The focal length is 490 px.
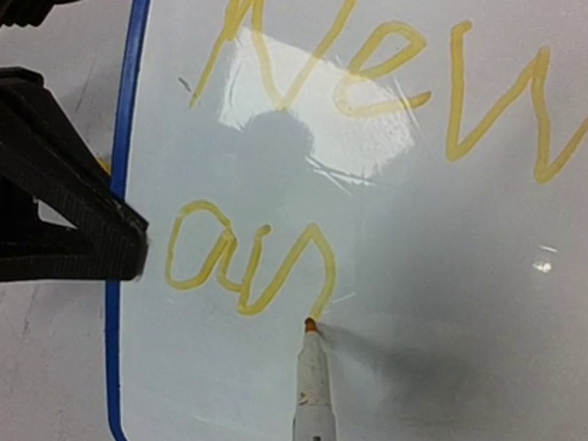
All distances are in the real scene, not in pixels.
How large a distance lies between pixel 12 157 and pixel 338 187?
0.317ft

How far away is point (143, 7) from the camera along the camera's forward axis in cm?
12.6

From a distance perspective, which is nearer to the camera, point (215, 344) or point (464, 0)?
point (464, 0)

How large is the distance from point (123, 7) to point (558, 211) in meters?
0.472

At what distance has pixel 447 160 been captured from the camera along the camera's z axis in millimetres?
115

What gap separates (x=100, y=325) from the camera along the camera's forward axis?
250mm

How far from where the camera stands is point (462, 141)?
4.44 inches

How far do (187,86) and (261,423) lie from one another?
0.360 feet

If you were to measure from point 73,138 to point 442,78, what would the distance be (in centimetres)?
12.1

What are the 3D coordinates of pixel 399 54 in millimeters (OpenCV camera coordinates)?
(25, -40, 111)

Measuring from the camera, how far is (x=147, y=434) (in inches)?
6.88

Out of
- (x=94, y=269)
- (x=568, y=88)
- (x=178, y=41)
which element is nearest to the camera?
(x=568, y=88)

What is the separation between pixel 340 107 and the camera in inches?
4.69

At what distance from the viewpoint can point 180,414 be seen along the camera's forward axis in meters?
0.165

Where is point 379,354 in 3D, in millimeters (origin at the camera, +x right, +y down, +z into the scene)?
(24, 38, 136)

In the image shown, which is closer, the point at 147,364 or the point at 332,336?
the point at 332,336

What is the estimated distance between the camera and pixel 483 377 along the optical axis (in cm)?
12.8

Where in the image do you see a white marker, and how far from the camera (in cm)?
(312,424), 10.3 cm
